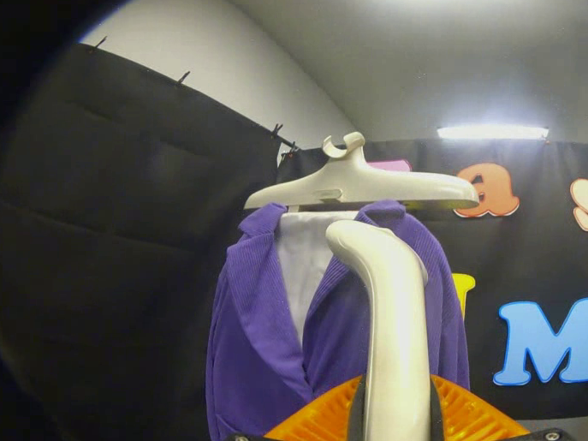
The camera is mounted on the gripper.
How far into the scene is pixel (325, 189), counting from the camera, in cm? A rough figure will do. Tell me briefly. Roughly 42 centimetres.
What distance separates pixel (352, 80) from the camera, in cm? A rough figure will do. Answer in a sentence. I'd say 244 centimetres.
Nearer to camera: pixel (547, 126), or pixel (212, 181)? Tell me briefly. Closer: pixel (212, 181)
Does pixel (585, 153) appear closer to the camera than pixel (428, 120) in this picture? Yep
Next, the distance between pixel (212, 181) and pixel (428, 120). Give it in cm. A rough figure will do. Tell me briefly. roughly 265 centimetres
